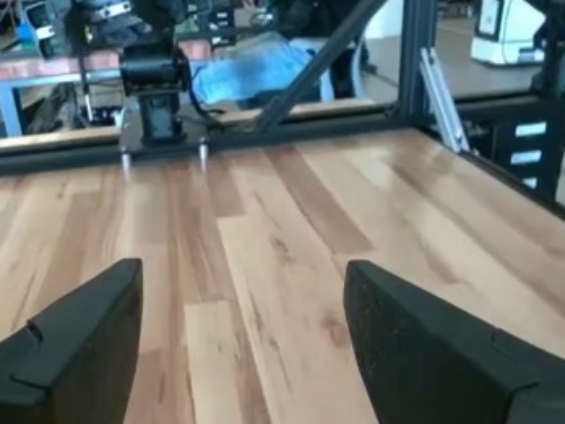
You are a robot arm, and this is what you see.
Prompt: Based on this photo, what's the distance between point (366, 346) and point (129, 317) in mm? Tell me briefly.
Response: Straight-line distance, point (366, 346) to point (129, 317): 43 mm.

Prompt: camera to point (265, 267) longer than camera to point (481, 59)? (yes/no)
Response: no

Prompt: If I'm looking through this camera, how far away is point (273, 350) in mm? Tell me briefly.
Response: Point (273, 350) sits 364 mm from the camera.

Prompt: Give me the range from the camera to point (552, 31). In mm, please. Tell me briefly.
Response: Looking through the camera, point (552, 31) is about 764 mm away.

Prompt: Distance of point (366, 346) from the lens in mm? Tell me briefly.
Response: The camera is separated from point (366, 346) by 99 mm.

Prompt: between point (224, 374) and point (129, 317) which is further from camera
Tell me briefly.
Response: Of point (224, 374) and point (129, 317), the more remote from the camera is point (224, 374).

